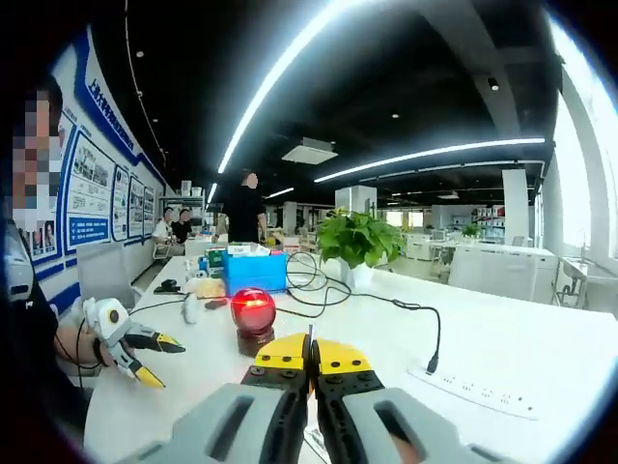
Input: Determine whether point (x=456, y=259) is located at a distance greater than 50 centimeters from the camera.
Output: Yes.
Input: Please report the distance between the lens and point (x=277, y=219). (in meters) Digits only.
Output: 5.803
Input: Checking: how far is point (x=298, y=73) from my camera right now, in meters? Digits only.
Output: 1.846
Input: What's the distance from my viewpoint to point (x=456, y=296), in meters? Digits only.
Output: 0.630
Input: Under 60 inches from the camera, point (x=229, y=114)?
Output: No.
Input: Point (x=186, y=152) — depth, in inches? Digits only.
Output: 145.0
